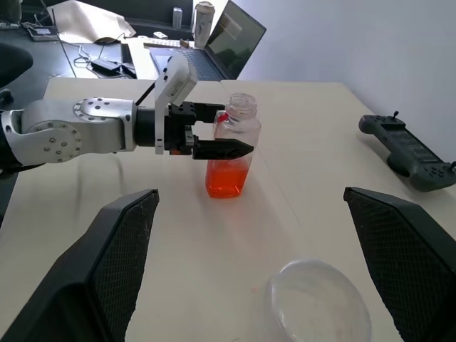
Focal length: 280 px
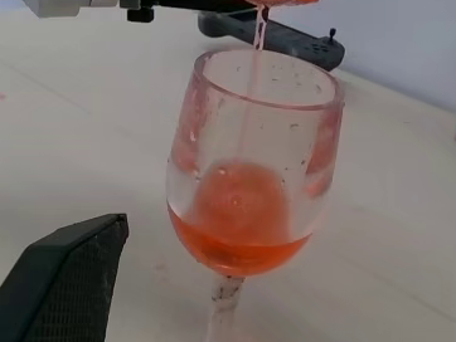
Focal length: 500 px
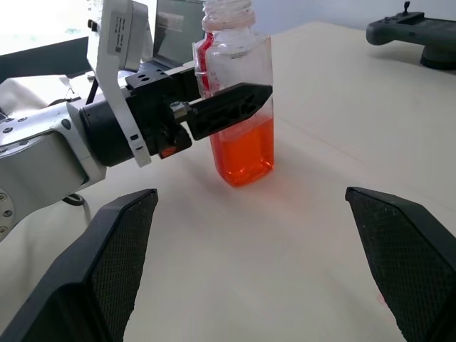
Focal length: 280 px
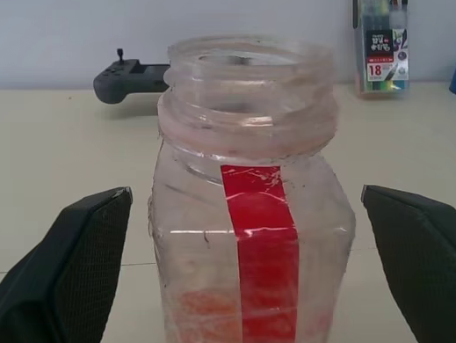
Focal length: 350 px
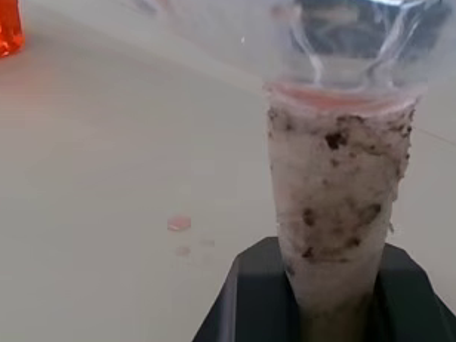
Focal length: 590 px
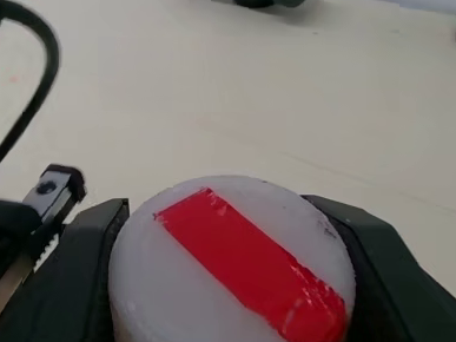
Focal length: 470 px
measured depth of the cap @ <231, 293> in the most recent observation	2.7 in.
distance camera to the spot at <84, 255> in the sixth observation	2.8 in.
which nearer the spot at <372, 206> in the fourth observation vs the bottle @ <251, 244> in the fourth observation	The bottle @ <251, 244> in the fourth observation.
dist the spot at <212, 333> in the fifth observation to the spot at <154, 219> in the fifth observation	4.2 in.
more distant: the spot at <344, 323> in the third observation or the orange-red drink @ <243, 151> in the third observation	The orange-red drink @ <243, 151> in the third observation.
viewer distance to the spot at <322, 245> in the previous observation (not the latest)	2.6 in.
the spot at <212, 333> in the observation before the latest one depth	2.6 in.
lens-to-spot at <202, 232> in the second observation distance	8.4 in.
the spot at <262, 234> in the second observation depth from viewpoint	8.2 in.
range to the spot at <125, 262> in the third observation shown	2.8 in.
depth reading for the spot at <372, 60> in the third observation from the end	19.9 in.
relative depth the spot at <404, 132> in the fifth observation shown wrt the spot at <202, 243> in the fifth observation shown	-4.0 in.
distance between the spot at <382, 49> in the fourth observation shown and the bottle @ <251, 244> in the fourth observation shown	20.5 in.
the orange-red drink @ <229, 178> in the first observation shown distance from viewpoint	16.2 in.
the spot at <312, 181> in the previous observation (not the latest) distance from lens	2.4 in.
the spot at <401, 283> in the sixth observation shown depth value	2.7 in.
